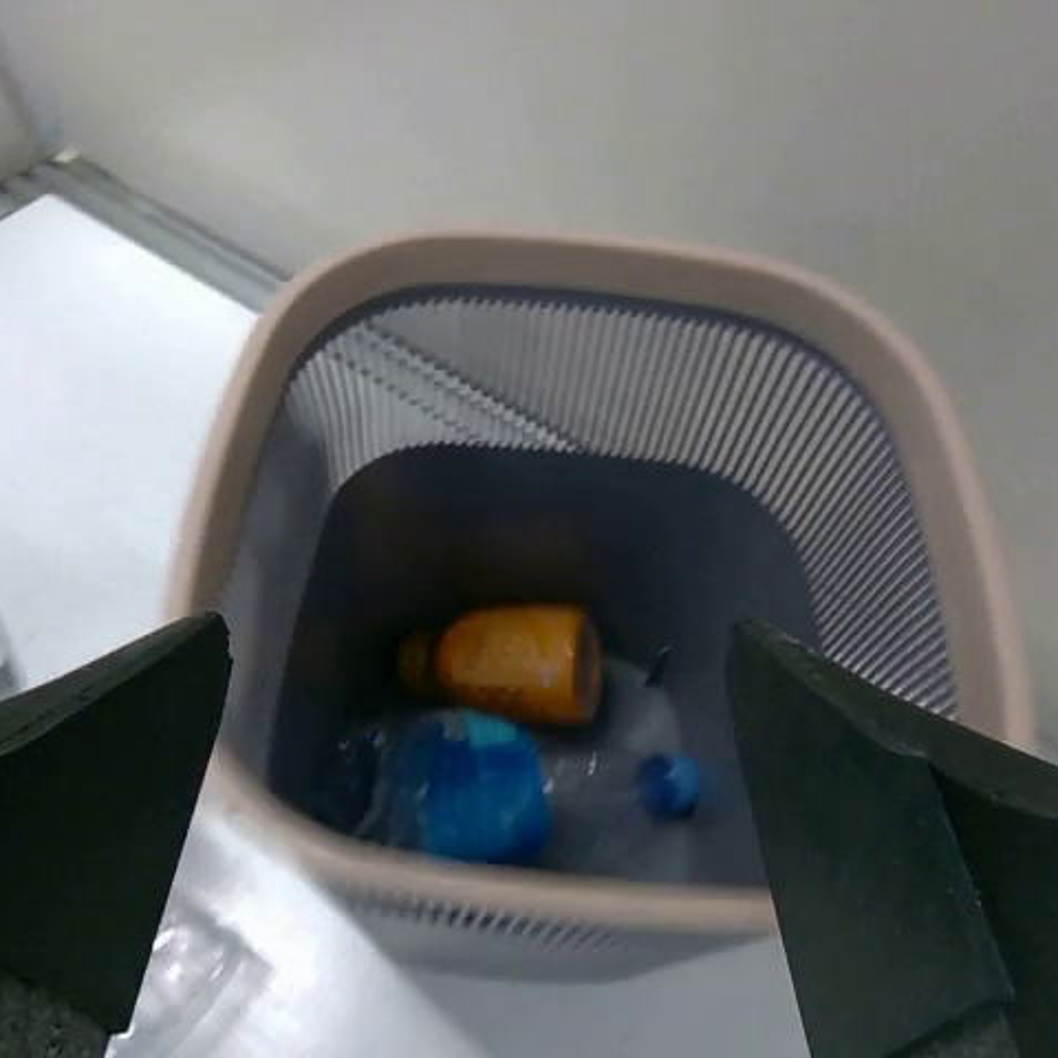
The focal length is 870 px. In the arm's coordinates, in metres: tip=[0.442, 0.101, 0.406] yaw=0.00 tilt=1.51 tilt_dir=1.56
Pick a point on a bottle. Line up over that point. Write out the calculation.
Bottle: pixel (519, 662)
Spot straight below the gripper: (443, 957)
Gap right in the image ≈ 0.037 m
Gap up in the image ≈ 0.161 m
Image right, in the arm's axes = (cos(yaw), sin(yaw)) = (cos(0.00), sin(0.00)) = (1.000, 0.000)
Image up, in the arm's axes = (-sin(yaw), cos(yaw)) = (0.000, 1.000)
Move = gap right × image right + gap up × image up = 0.037 × (1.000, 0.000) + 0.161 × (0.000, 1.000) = (0.037, 0.161) m
New position = tip + move = (0.442, 0.101) + (0.037, 0.161) = (0.479, 0.262) m
Length of the move = √(0.037² + 0.161²) = 0.165 m
Lined up before the move (within 0.02 m)? 0.165 ≥ 0.02, so no
